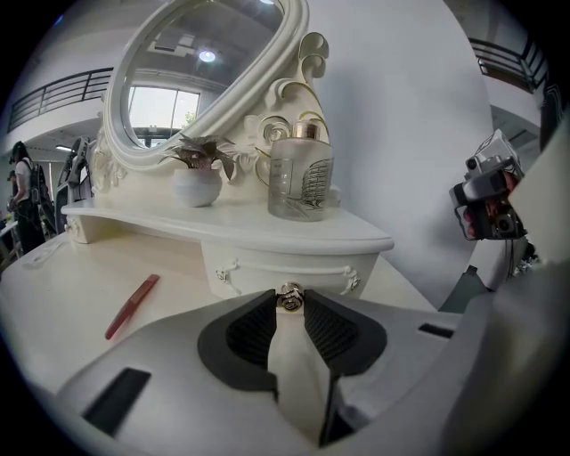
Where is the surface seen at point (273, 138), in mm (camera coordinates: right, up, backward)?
(-18, 121, -164)

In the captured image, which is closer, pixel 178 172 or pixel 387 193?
pixel 178 172

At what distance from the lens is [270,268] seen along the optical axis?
0.111 metres

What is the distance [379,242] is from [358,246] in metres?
0.026

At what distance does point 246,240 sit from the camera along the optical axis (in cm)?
9.2

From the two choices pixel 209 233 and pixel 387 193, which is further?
pixel 387 193

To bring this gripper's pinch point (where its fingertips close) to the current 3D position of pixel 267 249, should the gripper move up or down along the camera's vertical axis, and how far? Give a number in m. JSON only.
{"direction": "up", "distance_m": 0.037}

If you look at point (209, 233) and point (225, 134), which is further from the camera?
point (225, 134)

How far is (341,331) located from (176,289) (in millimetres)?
176

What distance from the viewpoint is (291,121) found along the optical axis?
0.175 meters

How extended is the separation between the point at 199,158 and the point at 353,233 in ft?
0.543

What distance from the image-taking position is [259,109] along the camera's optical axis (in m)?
0.167

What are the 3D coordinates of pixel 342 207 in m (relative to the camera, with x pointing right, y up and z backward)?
(0.201, 0.070, -0.461)

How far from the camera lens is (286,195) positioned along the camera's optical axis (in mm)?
120

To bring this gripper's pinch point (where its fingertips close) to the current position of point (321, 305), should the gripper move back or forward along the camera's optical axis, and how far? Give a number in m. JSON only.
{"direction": "back", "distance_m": 0.031}

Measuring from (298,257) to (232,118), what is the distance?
21.7 centimetres

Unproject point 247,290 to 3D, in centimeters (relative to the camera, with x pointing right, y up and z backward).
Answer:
(-3.5, -5.8, -11.1)

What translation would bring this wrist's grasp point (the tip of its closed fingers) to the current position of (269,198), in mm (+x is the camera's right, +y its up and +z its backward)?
(-26, 82, -24)

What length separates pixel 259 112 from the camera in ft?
0.556

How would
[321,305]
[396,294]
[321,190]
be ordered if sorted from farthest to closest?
[396,294] → [321,190] → [321,305]

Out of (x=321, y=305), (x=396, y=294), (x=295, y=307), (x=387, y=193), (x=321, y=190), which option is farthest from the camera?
(x=387, y=193)

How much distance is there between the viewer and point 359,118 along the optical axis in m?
0.347

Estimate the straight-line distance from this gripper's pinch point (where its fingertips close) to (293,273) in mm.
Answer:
13

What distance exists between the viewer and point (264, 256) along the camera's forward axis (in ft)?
0.319

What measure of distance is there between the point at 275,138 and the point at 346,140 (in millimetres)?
371

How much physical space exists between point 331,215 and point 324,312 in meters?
0.116

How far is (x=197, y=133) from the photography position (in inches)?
6.35
